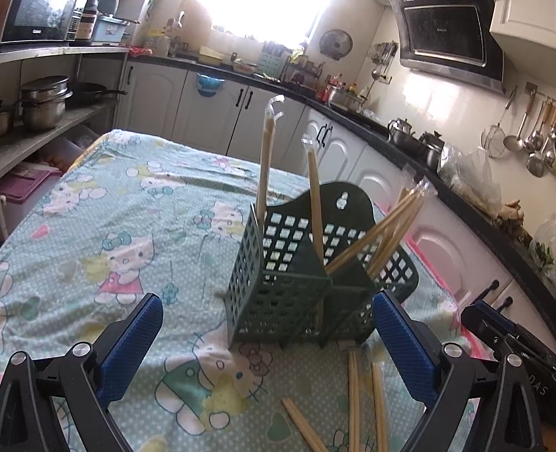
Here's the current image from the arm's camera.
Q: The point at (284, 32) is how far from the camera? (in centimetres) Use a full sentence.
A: Relative to the camera, the point at (284, 32) sits at a depth of 178.3 centimeters.
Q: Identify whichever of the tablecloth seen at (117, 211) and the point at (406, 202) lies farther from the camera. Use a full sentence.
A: Depth comparison of the tablecloth seen at (117, 211) and the point at (406, 202): the farther is the tablecloth seen at (117, 211).
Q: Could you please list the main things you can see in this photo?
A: Table, patterned tablecloth, caddy, chopsticks, cabinets, pots, hanging utensils, gripper
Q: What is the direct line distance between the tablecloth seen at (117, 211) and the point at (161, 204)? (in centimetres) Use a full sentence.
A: From the tablecloth seen at (117, 211) to the point at (161, 204) it is 7.3 centimeters.
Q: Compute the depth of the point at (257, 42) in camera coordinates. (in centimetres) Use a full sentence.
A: In camera coordinates, the point at (257, 42) has a depth of 176.1 centimeters.
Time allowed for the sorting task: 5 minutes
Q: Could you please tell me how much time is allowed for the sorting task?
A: 5 minutes
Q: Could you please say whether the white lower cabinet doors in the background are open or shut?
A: The white lower cabinet doors are shut.
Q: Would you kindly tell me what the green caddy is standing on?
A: A table covered with a patterned cloth
